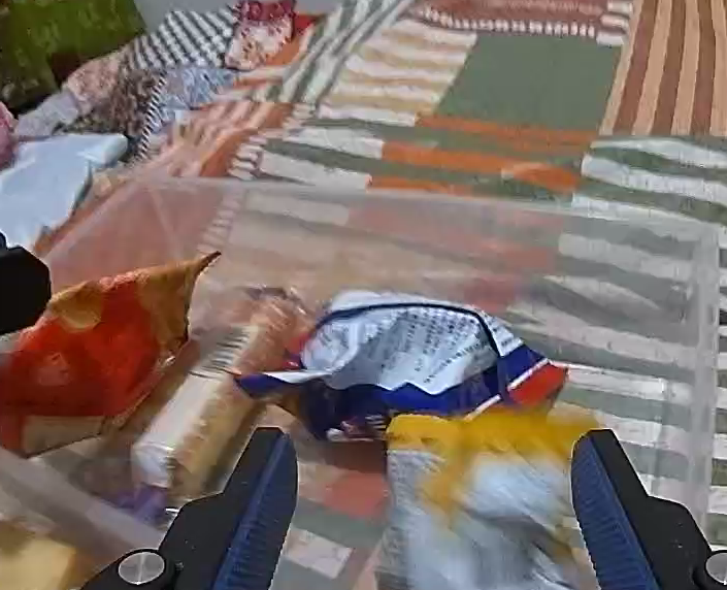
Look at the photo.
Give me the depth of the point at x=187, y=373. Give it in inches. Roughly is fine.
10 inches.
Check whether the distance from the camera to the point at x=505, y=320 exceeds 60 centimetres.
No.
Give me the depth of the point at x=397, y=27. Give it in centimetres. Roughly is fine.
47 centimetres.
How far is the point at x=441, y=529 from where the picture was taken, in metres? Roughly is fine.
0.14 metres.
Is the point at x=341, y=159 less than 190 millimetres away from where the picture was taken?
No.
